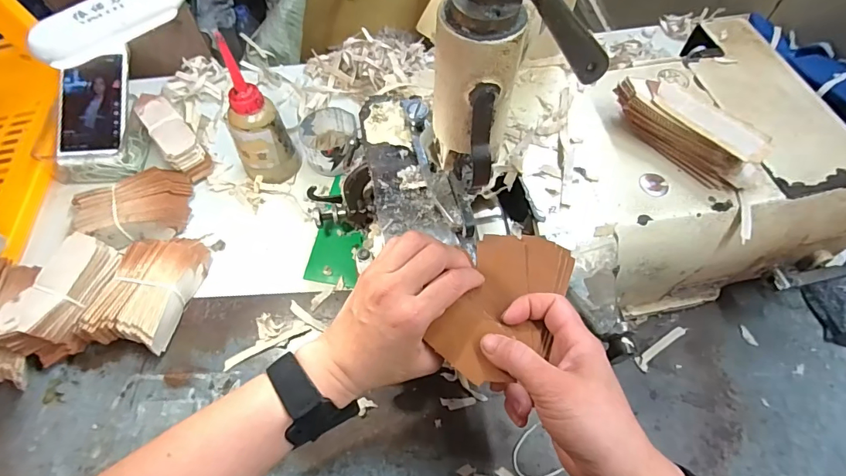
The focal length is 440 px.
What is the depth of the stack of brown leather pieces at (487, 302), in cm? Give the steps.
Opposite edges: (547, 240), (466, 379)
Real size ~ 12.0 cm
Apparent size = sqrt((547 - 466)**2 + (379 - 240)**2) = 161 px
Depth = focal length * real size / apparent size = 440 * 12.0 / 161 = 32.8 cm
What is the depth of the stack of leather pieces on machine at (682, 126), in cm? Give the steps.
Opposite edges: (613, 91), (757, 172)
Real size ~ 14.6 cm
Apparent size = sqrt((757 - 613)**2 + (172 - 91)**2) = 165 px
Depth = focal length * real size / apparent size = 440 * 14.6 / 165 = 38.9 cm
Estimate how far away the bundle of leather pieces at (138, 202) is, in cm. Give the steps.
Opposite edges: (71, 221), (193, 195)
Real size ~ 14.1 cm
Apparent size = sqrt((193 - 71)**2 + (221 - 195)**2) = 125 px
Depth = focal length * real size / apparent size = 440 * 14.1 / 125 = 49.6 cm
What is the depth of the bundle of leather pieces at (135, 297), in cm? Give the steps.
Opposite edges: (77, 334), (211, 251)
Real size ~ 16.2 cm
Apparent size = sqrt((211 - 77)**2 + (334 - 251)**2) = 158 px
Depth = focal length * real size / apparent size = 440 * 16.2 / 158 = 45.1 cm
